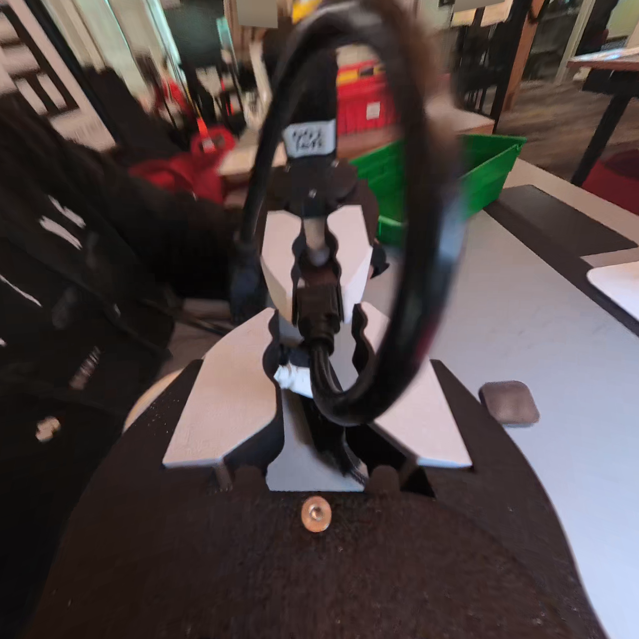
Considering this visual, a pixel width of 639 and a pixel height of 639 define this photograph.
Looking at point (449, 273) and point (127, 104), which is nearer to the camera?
point (449, 273)

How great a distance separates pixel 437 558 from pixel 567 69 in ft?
21.848

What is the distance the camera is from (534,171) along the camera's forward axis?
0.604m

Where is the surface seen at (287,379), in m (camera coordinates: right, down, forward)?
(-0.029, 0.055, 0.245)

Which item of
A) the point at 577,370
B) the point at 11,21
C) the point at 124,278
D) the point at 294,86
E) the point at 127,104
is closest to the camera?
the point at 294,86

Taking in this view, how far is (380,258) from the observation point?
35.0 cm

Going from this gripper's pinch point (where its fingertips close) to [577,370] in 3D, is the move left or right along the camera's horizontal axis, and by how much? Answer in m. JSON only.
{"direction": "right", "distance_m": 0.265}

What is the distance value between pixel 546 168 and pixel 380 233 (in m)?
2.752

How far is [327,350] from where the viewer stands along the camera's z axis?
0.134 metres

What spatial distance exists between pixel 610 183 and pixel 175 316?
7.641ft

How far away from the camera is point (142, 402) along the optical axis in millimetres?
310

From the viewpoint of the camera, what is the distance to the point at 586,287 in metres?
0.350

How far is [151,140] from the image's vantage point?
1022 millimetres

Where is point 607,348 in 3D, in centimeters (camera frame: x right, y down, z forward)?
(30.9, 3.1, 28.7)

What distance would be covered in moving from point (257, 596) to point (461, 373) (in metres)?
0.299

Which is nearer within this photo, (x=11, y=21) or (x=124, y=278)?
(x=124, y=278)

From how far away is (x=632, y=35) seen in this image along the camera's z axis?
10.187ft

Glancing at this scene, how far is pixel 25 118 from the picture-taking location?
0.935 ft

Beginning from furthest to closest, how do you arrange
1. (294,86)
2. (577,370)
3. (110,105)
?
(110,105)
(577,370)
(294,86)

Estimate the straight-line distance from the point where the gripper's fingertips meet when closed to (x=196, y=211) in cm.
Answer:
34.3

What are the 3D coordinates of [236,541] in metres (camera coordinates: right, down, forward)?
(-0.014, 0.038, 0.045)

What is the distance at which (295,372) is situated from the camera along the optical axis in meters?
0.251

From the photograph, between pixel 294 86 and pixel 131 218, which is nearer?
pixel 294 86

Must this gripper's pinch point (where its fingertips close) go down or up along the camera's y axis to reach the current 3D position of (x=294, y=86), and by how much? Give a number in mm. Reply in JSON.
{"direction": "up", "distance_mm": 70}

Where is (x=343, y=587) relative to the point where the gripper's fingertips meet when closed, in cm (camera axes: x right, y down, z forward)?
(0.4, 4.9, -10.4)

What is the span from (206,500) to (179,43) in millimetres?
6331

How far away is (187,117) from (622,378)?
4.757 meters
